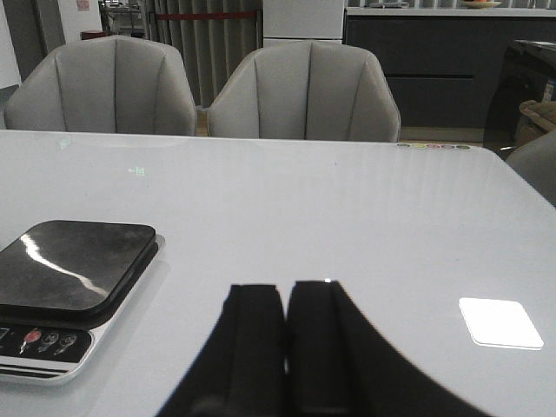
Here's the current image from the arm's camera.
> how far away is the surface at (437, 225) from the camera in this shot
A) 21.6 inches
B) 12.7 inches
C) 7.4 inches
A) 21.6 inches
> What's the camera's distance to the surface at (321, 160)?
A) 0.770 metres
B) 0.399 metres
A) 0.770 metres
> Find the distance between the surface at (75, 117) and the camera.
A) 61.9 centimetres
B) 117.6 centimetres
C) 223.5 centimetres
B) 117.6 centimetres
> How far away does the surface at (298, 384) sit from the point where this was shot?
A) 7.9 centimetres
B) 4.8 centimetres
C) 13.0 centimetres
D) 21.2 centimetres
A) 7.9 centimetres
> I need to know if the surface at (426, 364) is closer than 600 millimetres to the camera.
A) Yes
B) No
A) Yes
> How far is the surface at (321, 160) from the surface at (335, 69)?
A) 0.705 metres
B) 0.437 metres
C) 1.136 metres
B) 0.437 metres
